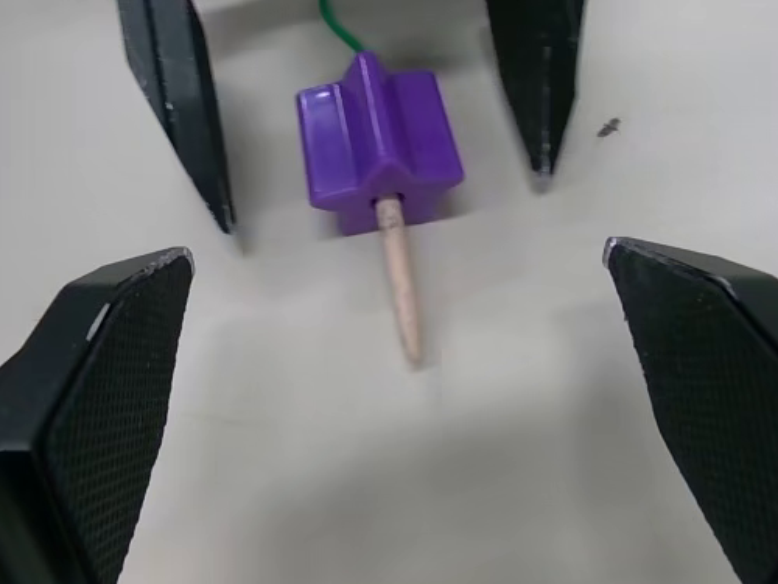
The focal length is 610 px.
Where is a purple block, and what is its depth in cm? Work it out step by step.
Pixel: (375, 130)
Opposite edges: (304, 152), (448, 127)
Span in the image = √((448 − 304)² + (152 − 127)²) = 146 px
Real span ≈ 3.2 cm
Distance = focal length × real span / span in the image = 610 × 3.2 / 146 = 13.4 cm
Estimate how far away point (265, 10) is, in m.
0.176
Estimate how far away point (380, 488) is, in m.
0.122
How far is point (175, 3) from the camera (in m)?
0.125
